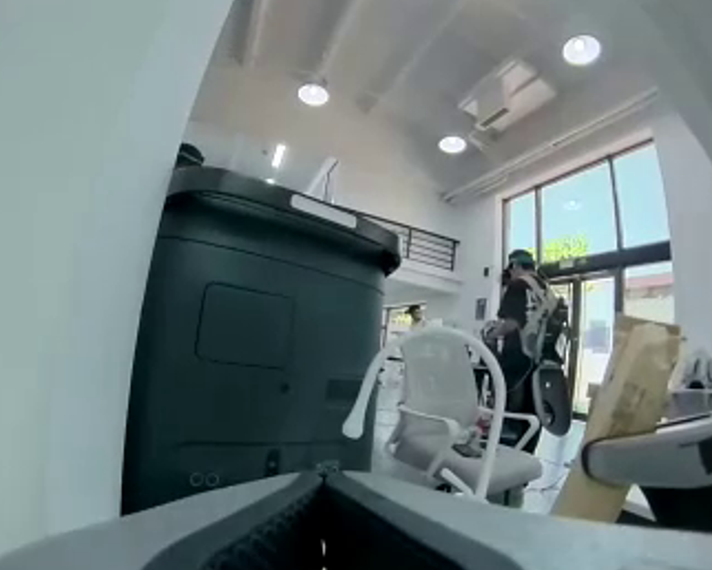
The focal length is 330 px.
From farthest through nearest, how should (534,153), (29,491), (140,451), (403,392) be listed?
(534,153) → (403,392) → (140,451) → (29,491)

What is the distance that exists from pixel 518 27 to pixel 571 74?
1.153 meters

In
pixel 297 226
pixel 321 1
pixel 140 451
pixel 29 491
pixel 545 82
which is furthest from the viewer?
pixel 545 82

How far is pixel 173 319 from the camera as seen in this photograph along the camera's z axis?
17.94 inches

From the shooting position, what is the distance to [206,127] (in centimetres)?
510.2

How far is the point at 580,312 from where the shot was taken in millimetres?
4937

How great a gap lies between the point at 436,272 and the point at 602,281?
303.6 centimetres

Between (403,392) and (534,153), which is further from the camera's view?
(534,153)

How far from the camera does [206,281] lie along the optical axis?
48.9 cm

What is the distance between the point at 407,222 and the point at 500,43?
351.7cm

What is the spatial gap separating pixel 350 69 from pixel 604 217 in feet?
15.396

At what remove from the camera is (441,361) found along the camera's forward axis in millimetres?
1498

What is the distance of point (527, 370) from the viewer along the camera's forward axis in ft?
7.073

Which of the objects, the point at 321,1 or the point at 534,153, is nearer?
the point at 321,1

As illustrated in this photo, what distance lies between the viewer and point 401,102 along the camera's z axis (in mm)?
5545

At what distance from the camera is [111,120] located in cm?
19.8

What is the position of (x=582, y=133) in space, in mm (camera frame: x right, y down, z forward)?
(3590, -2408, 4619)

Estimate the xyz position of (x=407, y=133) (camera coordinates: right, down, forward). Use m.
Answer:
(1.047, -2.979, 6.333)

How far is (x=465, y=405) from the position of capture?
4.711 ft

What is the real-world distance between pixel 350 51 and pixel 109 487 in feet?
19.181

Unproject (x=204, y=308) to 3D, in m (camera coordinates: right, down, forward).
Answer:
(-0.233, 0.034, 0.481)

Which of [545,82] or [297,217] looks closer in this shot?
[297,217]

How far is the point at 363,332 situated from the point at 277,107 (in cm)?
579.4
